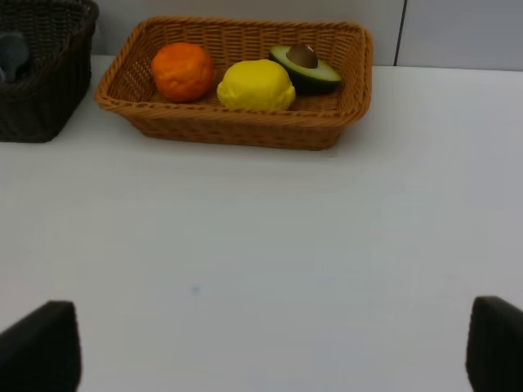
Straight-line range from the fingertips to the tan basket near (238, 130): 42.7 cm.
